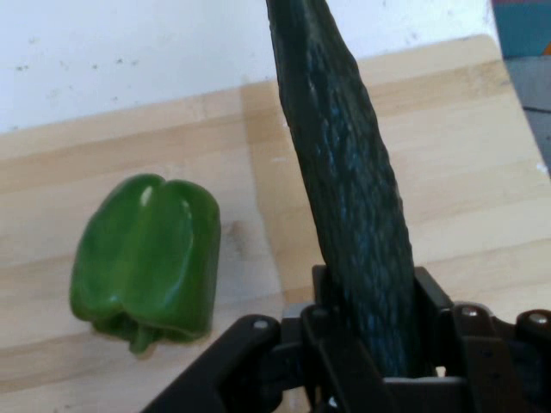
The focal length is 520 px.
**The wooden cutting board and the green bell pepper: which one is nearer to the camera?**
green bell pepper

